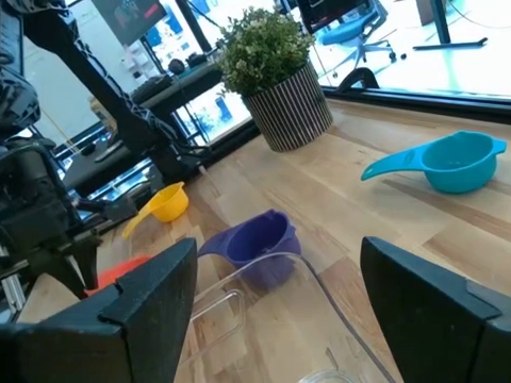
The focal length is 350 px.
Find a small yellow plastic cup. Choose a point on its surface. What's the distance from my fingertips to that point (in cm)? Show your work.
Where the fingertips would meet: at (283, 251), depth ≈ 10.9 cm
Small yellow plastic cup: at (166, 205), depth ≈ 59.6 cm
Ahead = object depth - fingertip depth = 59.6 - 10.9 = 48.7 cm
Right of the fingertips ≈ -15.5 cm
Down from the fingertips ≈ 0.4 cm
Distance = sqrt(ahead^2 + right^2 + down^2) = sqrt(48.7^2 + (-15.5)^2 + 0.4^2) = 51.1 cm
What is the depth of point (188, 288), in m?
0.094
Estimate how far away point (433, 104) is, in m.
0.476
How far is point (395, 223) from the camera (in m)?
0.342
